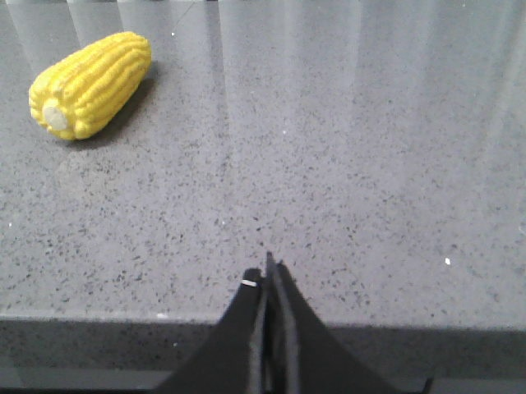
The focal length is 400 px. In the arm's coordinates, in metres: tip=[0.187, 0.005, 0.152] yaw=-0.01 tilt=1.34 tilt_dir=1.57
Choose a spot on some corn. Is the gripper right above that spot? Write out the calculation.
Corn: pixel (77, 94)
Spot straight below the gripper: (278, 391)
Gap right in the picture ≈ -0.123 m
Gap up in the picture ≈ 0.176 m
Picture right, in the arm's axes = (cos(yaw), sin(yaw)) = (cos(-0.01), sin(-0.01)) = (1.000, -0.010)
Picture up, in the arm's axes = (-sin(yaw), cos(yaw)) = (0.010, 1.000)
Move = gap right × picture right + gap up × picture up = -0.123 × (1.000, -0.010) + 0.176 × (0.010, 1.000) = (-0.121, 0.177) m
Target = tip + move = (0.187, 0.005) + (-0.121, 0.177) = (0.066, 0.182) m
Length of the move = √((-0.121)² + 0.177²) = 0.214 m
Lined up (within 0.02 m)? 0.214 ≥ 0.02, so no
